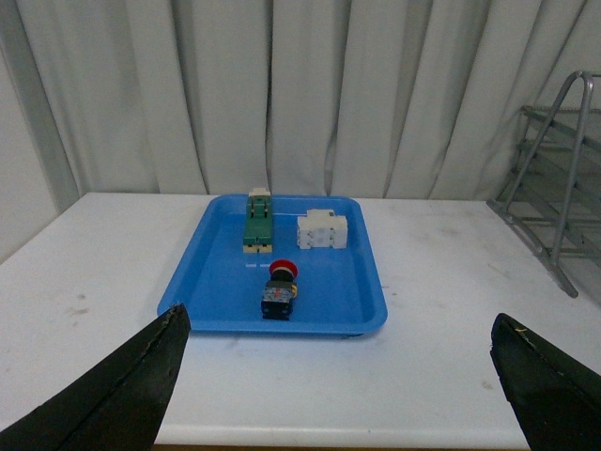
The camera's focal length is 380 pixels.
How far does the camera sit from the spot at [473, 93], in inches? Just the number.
24
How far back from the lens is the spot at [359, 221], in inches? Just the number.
24
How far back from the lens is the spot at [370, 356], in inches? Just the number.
16
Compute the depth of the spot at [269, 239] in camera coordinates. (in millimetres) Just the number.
575
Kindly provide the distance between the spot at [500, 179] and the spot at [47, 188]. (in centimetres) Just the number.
84
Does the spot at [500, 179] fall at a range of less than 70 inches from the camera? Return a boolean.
true
